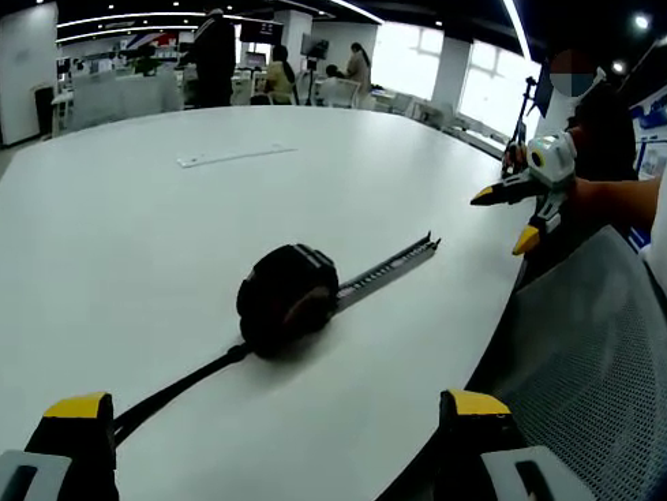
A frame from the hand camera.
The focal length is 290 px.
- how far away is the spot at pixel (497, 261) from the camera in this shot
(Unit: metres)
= 0.472
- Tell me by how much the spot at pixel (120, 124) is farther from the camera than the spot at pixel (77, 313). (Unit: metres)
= 0.508
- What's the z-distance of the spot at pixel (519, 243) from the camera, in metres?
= 0.338
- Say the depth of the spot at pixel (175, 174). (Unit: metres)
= 0.467
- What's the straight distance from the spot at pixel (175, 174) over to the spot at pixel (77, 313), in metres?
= 0.343
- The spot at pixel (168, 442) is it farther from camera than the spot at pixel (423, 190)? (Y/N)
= N
